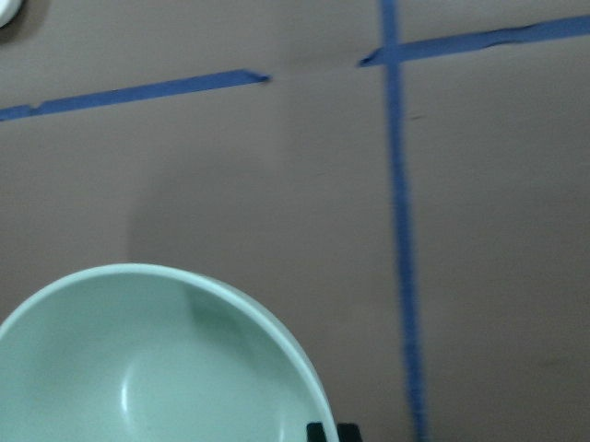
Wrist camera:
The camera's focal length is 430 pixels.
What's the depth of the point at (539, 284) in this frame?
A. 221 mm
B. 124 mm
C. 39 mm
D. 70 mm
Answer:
A
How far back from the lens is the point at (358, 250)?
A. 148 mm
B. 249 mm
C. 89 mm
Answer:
B
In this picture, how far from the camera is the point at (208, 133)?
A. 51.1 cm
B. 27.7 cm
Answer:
B
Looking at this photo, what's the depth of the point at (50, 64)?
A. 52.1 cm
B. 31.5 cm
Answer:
B
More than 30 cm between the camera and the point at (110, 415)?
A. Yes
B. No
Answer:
B
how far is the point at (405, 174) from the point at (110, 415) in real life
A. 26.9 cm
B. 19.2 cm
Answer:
B
